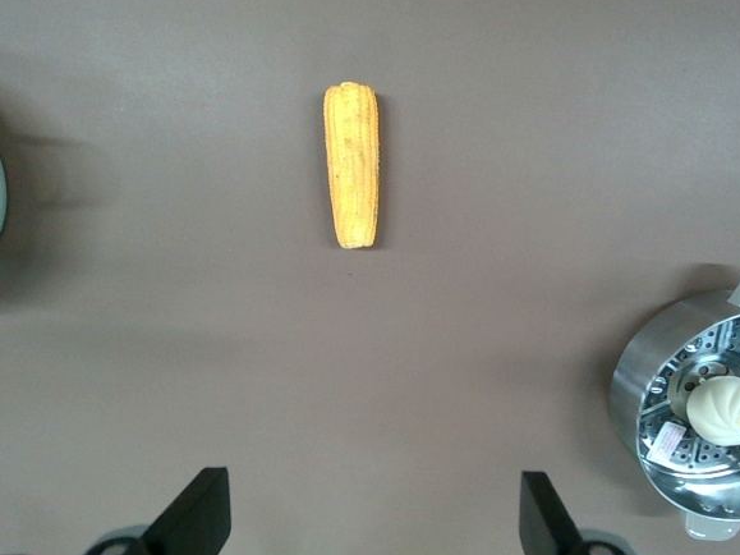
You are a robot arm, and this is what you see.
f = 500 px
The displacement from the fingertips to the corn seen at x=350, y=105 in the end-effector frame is 1.7 inches to the left, 8.0 inches up and 12.2 inches forward.
